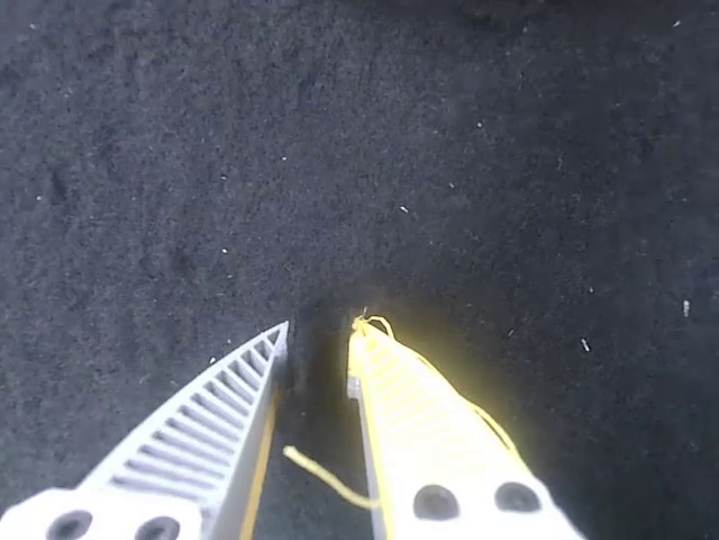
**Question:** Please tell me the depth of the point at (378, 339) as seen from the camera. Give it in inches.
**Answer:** 4.7 in or so.

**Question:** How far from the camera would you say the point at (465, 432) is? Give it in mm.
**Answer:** The point at (465, 432) sits about 89 mm away.

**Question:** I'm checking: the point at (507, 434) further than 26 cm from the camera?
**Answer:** no

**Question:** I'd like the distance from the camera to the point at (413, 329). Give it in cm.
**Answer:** It's roughly 13.6 cm from the lens.

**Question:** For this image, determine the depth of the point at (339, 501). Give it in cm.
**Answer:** Roughly 13.3 cm from the viewpoint.

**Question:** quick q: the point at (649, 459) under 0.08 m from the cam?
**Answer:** no

